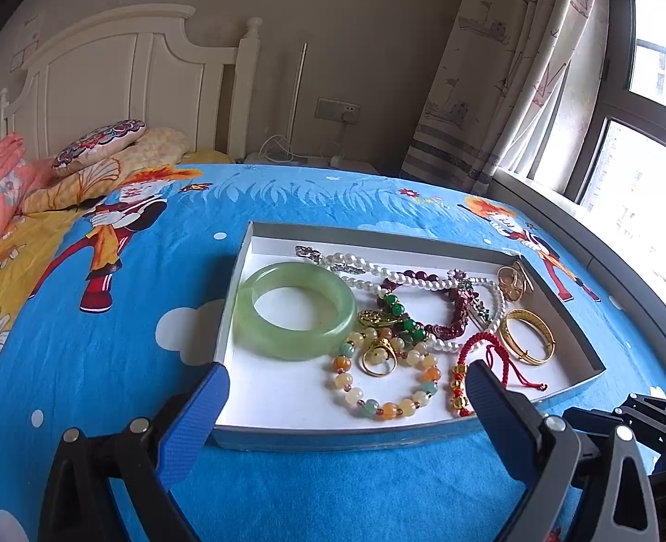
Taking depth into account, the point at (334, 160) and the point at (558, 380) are 0.98 m apart.
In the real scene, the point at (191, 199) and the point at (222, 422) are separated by 0.28 m, point to point.
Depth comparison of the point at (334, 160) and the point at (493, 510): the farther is the point at (334, 160).
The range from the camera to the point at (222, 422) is 0.12 m.
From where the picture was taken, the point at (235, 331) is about 0.17 m away.
